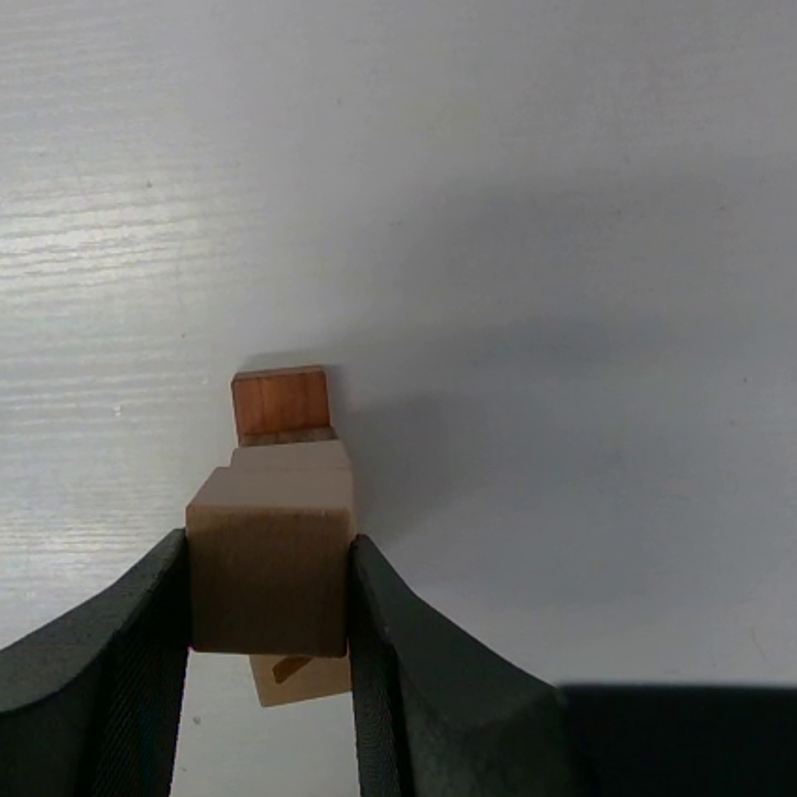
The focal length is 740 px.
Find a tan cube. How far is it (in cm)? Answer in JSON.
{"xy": [270, 533], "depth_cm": 14.6}
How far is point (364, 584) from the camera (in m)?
0.114
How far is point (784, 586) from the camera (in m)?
0.265
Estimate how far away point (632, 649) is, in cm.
27.1
